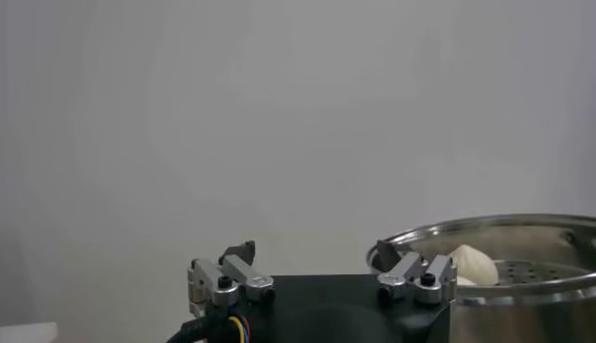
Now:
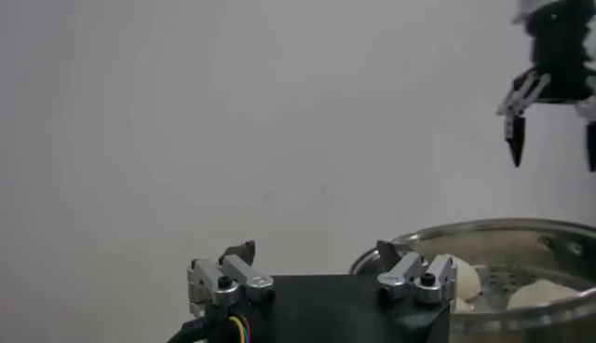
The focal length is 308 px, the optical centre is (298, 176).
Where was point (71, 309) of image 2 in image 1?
[105, 281]
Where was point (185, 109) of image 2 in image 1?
[217, 99]
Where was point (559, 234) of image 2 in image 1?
[581, 229]
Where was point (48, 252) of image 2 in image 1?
[88, 227]
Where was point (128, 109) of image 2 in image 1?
[165, 98]
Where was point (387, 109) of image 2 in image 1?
[411, 105]
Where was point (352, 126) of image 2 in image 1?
[375, 121]
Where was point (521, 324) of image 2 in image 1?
[533, 300]
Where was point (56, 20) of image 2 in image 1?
[105, 14]
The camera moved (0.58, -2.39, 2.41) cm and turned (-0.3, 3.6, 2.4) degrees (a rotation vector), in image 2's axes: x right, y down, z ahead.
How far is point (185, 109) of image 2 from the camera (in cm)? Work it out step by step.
Same point in image 1: (217, 99)
Lens distortion: small
Corrected for the turn = (217, 99) rotated by (0.3, -3.6, -2.4) degrees = (193, 100)
Parallax in y = 100 - 109 = -9 px, too small to triangulate
Depth ~ 63.2 cm
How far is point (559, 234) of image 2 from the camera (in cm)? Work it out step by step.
Same point in image 1: (581, 229)
Lens distortion: small
Corrected for the turn = (581, 229) rotated by (0.3, -3.6, -2.4) degrees = (549, 214)
Parallax in y = 214 - 234 = -20 px
Pixels from centre = 214 - 176 = 38 px
Depth = (focal length * move down - pixels from centre * move ahead) / parallax = (308 * (-2.39) - 38 * 2.41) / (-20) = (-736.12 - 91.58) / (-20) = -827.7 / (-20) = 41.4 cm
